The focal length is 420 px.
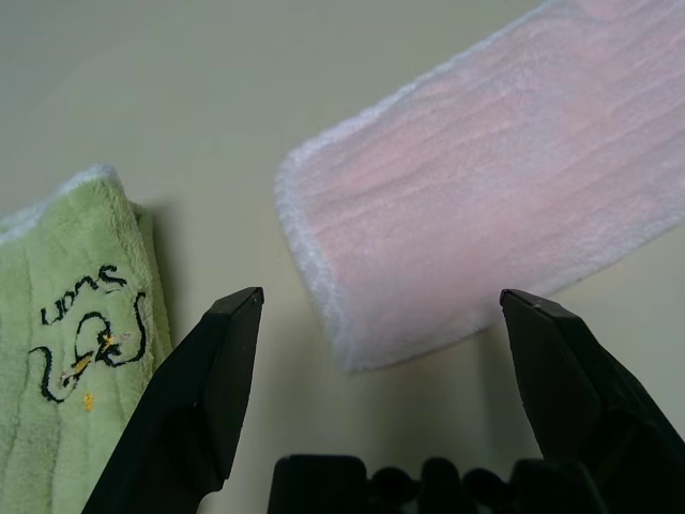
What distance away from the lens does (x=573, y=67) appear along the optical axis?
0.185m

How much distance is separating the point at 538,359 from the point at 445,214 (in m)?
0.090

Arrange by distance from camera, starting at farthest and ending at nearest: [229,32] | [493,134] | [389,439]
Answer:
1. [229,32]
2. [493,134]
3. [389,439]

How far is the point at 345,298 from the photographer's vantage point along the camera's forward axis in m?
0.172

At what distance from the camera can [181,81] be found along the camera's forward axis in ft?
0.922

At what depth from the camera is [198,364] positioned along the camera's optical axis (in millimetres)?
84

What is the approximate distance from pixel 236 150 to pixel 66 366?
0.135 meters

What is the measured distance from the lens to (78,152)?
0.276 metres

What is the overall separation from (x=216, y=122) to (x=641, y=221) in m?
0.219

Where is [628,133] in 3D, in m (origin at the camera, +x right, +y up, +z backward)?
(0.109, 0.049, -0.161)

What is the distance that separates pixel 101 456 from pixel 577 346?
0.453 feet

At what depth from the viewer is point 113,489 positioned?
61 millimetres

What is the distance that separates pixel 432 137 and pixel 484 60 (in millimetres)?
53

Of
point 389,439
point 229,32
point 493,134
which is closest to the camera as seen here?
point 389,439

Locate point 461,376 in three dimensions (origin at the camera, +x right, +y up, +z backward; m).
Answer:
(0.041, -0.040, -0.146)

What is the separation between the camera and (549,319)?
9.5cm

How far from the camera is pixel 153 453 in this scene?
67 mm

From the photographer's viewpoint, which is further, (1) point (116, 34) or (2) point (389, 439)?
(1) point (116, 34)

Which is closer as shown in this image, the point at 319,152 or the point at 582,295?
the point at 582,295

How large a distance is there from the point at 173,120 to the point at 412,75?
0.149 meters

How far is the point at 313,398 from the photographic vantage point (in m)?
0.157

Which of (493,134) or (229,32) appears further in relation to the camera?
(229,32)

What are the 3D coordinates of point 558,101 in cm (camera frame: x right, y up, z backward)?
(9.1, 6.8, -17.8)
